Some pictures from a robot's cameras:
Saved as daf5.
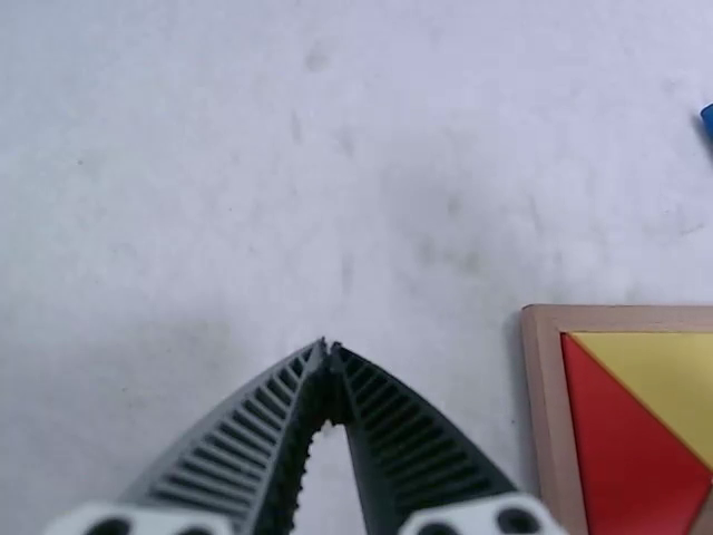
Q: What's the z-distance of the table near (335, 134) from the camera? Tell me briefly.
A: 16.9 centimetres from the camera.
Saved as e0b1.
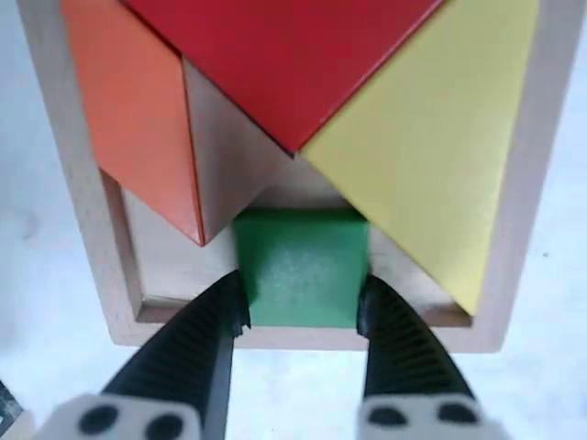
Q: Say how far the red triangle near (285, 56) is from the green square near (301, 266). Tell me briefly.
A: Approximately 5.9 centimetres.
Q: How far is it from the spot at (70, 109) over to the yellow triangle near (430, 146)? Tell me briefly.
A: My estimate is 9.2 centimetres.
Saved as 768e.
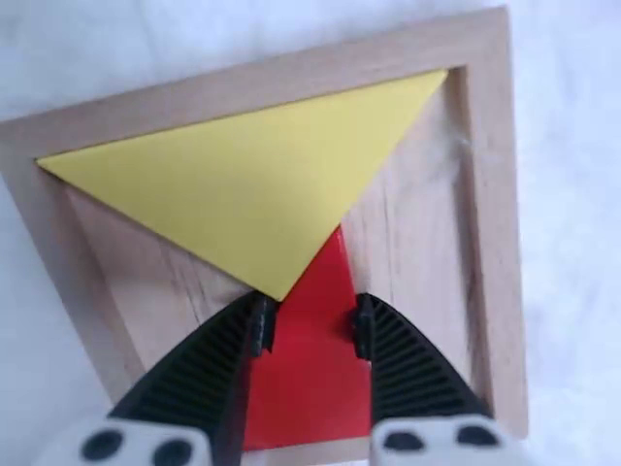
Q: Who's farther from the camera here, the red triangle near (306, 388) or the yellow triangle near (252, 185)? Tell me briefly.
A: Looks like the red triangle.
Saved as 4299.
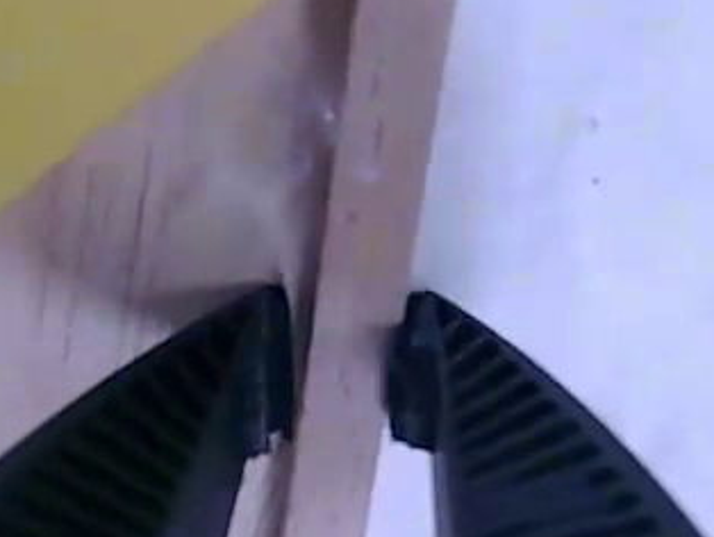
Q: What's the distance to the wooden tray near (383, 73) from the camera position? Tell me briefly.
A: I'd say 11.2 centimetres.
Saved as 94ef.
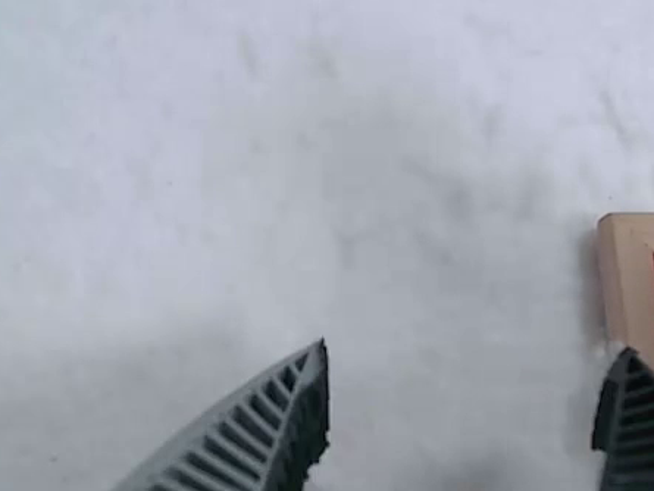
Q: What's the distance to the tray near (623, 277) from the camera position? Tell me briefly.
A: The camera is 13.8 centimetres from the tray near (623, 277).
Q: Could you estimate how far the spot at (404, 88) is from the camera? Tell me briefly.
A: Its depth is about 15.3 centimetres.
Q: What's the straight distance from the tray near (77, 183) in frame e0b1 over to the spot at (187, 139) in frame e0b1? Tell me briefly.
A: 3.6 centimetres
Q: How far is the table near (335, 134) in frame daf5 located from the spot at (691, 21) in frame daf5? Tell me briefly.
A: My estimate is 16.4 centimetres.
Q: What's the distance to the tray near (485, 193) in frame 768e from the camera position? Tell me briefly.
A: Around 12.5 centimetres.
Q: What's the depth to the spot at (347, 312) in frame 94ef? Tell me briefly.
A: The spot at (347, 312) in frame 94ef sits about 14.1 centimetres away.
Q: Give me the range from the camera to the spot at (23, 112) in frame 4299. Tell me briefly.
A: 11.4 centimetres.
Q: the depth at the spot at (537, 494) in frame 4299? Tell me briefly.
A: It's about 9.6 centimetres away.
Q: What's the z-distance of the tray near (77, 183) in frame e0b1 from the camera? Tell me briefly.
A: About 11.5 centimetres.
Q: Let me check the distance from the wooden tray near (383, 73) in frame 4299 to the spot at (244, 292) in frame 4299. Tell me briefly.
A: Looks like 3.4 centimetres.
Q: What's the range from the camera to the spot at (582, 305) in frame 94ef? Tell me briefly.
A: About 14.4 centimetres.
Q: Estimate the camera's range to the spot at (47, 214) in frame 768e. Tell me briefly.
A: Around 13.4 centimetres.
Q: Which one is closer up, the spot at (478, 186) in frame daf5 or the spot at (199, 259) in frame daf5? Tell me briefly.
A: Closer: the spot at (199, 259) in frame daf5
